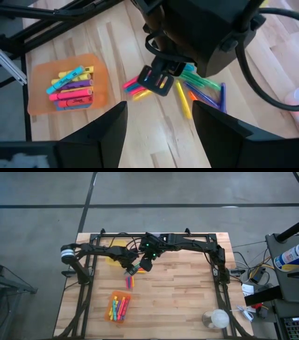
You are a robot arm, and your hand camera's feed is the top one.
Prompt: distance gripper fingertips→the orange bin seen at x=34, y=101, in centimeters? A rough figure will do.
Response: 40 centimeters

